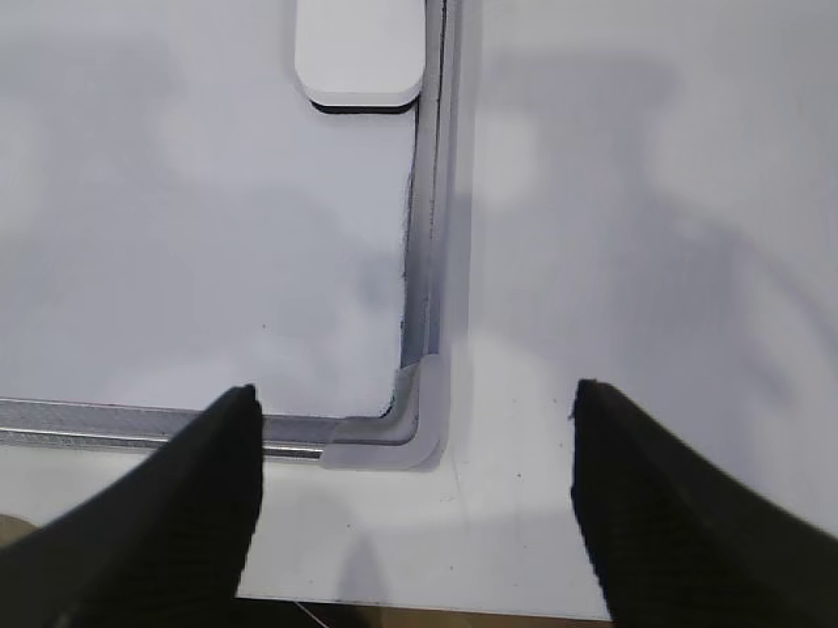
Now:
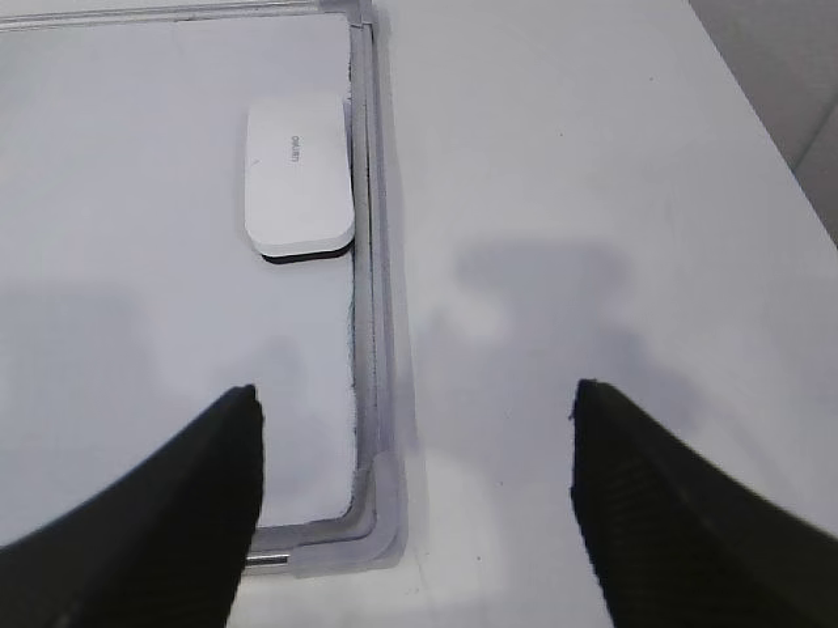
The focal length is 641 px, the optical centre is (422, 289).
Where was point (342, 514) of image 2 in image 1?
[381, 414]
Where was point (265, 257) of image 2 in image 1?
[315, 104]
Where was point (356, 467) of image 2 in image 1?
[400, 366]
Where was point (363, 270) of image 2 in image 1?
[427, 135]
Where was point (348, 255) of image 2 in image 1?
[412, 113]
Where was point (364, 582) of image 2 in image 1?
[397, 482]
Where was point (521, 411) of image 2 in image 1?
[587, 323]
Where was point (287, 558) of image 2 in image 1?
[320, 453]
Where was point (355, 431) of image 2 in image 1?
[402, 325]
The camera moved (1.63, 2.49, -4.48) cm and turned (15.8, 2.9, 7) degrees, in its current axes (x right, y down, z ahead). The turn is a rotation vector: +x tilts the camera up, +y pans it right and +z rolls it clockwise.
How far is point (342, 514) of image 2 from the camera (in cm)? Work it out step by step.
In image 1: (381, 414)
Lens distortion: small
Without the rotation = (381, 414) rotated by (-15.8, -2.9, -7) degrees = (371, 621)
Parallax in y = 621 - 514 = 107 px
Pixels from centre = 621 - 289 = 332 px
Depth = (focal length * move down - pixels from centre * move ahead) / parallax = (641 * 2.49 - 332 * (-4.48)) / 107 = (1596.09 - (-1487.36)) / 107 = 3083.45 / 107 = 28.8 cm
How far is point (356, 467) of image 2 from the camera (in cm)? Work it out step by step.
In image 1: (400, 366)
Lens distortion: small
Without the rotation = (400, 366) rotated by (-15.8, -2.9, -7) degrees = (386, 561)
Parallax in y = 561 - 467 = 94 px
Pixels from centre = 561 - 289 = 272 px
Depth = (focal length * move down - pixels from centre * move ahead) / parallax = (641 * 2.49 - 272 * (-4.48)) / 94 = (1596.09 - (-1218.56)) / 94 = 2814.65 / 94 = 29.9 cm
